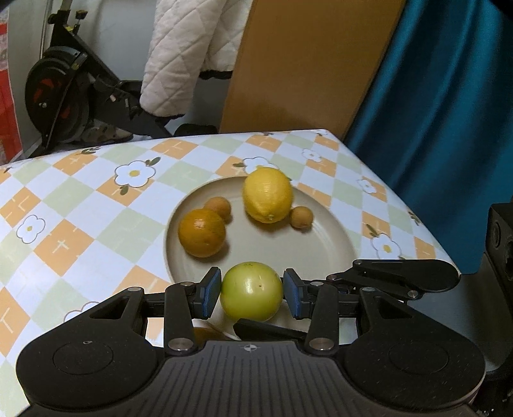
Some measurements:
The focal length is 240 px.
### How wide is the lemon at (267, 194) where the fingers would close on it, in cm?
Something like 5.4 centimetres.

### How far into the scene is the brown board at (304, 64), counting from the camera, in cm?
44.1 centimetres from the camera.

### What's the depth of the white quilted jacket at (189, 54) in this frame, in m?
It's roughly 0.515 metres from the lens.

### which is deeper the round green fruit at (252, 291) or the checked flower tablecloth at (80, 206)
The checked flower tablecloth is the farther one.

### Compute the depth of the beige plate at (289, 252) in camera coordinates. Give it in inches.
9.9 inches, roughly.

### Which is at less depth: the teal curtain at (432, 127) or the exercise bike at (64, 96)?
Should be the teal curtain.

